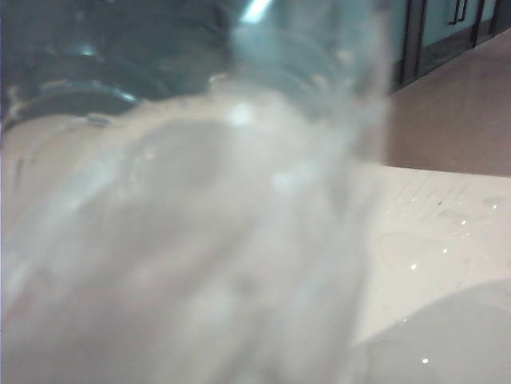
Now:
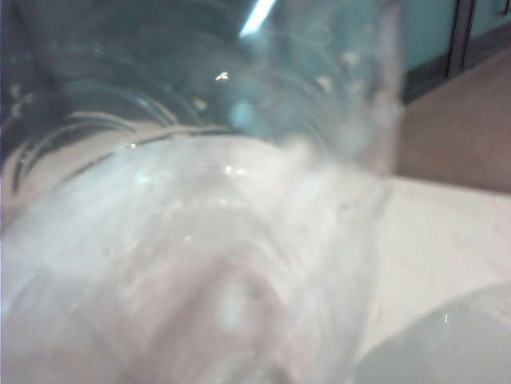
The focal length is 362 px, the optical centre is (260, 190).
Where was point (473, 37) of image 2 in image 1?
[425, 45]
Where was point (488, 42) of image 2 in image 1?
[440, 49]
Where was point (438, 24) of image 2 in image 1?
[390, 33]
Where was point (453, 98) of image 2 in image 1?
[407, 103]
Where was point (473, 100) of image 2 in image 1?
[424, 104]
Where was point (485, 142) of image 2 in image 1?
[433, 142]
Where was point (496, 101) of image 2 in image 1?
[445, 104]
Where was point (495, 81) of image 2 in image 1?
[446, 86]
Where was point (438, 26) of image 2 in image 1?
[390, 35]
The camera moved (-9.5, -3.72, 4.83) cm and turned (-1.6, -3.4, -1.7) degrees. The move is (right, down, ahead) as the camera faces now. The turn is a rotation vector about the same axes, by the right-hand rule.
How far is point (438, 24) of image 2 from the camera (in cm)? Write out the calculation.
In image 1: (390, 33)
Lens distortion: small
With the camera's turn undone = (390, 33) rotated by (1.6, 3.4, 1.7) degrees = (422, 21)
Parallax in x = 422 - 438 = -16 px
Pixels from centre = 422 - 260 = 162 px
Depth = (focal length * move right - pixels from centre * move ahead) / parallax = (362 * (-9.5) - 162 * 4.83) / (-16) = (-3439 - 782.46) / (-16) = -4221.46 / (-16) = 263.8 cm
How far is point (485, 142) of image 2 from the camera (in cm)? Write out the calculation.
In image 1: (433, 142)
Lens distortion: small
With the camera's turn undone = (433, 142) rotated by (1.6, 3.4, 1.7) degrees = (463, 136)
Parallax in x = 463 - 485 = -22 px
Pixels from centre = 463 - 260 = 203 px
Depth = (focal length * move right - pixels from centre * move ahead) / parallax = (362 * (-9.5) - 203 * 4.83) / (-22) = (-3439 - 980.49) / (-22) = -4419.49 / (-22) = 200.9 cm
